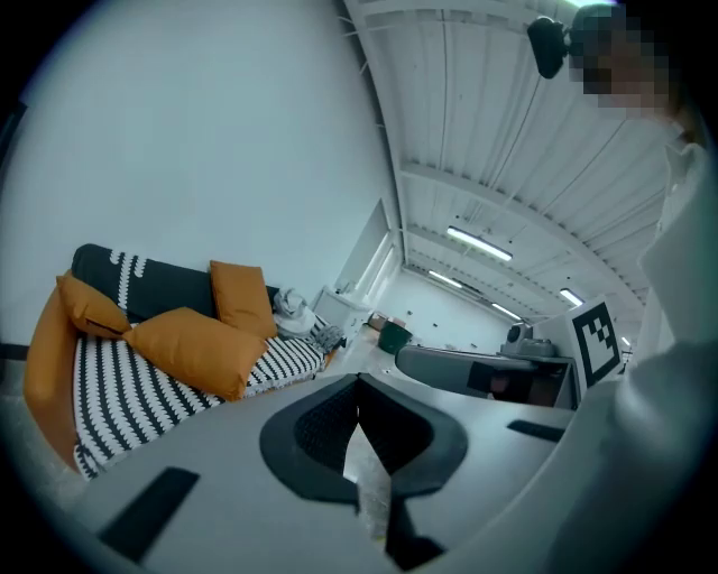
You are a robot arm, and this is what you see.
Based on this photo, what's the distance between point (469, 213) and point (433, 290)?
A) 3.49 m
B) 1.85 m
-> A) 3.49 m
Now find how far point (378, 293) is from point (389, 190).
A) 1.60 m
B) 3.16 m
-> B) 3.16 m
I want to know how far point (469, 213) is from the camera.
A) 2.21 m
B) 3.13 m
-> A) 2.21 m
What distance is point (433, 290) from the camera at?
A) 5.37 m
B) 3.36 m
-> A) 5.37 m
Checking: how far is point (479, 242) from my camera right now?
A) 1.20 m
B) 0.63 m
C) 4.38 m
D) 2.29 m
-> D) 2.29 m
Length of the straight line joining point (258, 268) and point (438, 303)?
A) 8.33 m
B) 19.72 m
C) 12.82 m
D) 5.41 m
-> D) 5.41 m
